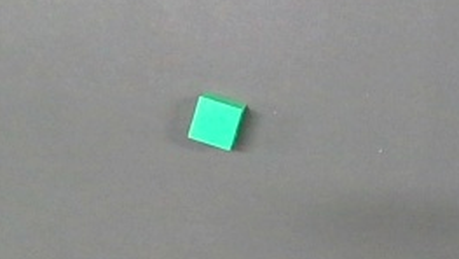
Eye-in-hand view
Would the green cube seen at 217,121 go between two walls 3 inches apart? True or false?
true
